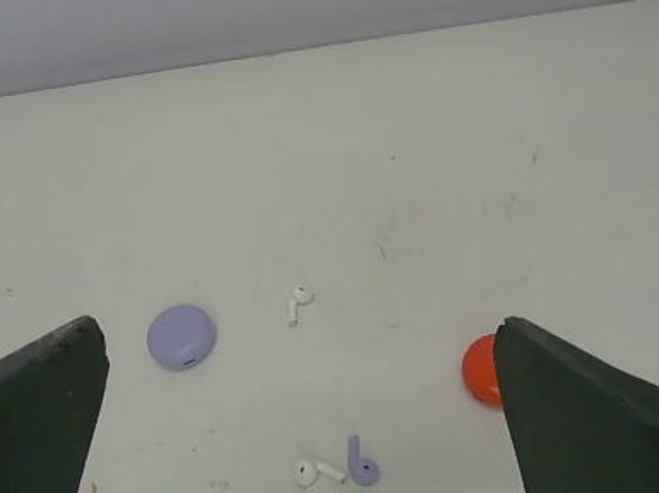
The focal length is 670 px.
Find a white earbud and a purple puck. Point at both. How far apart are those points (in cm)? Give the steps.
White earbud: pixel (310, 469), depth ≈ 41.0 cm
Purple puck: pixel (180, 332), depth ≈ 47.7 cm
Difference in the image plane ≈ 12.0 cm
Depth difference = 47.7 − 41.0 = 6.7 cm
Total distance = √(difference in the image plane² + depth difference²) = √(12.0² + 6.7²) = 13.7 cm
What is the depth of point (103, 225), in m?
0.594
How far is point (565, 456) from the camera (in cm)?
11.0
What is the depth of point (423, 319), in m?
0.467
